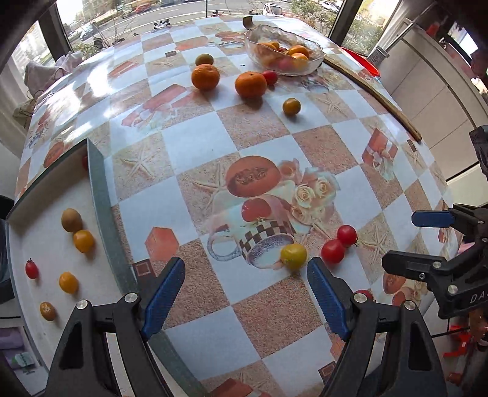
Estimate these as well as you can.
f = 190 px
Moving the yellow tomato @ column 293, row 256 over to the white tray @ column 98, row 189 requires a horizontal shift in the frame to the left.
Relative to the red tomato @ column 269, row 76, the white tray @ column 98, row 189 is on the left in the image.
In image terms, the vertical direction the white tray @ column 98, row 189 must move to reach the red tomato @ column 269, row 76 is up.
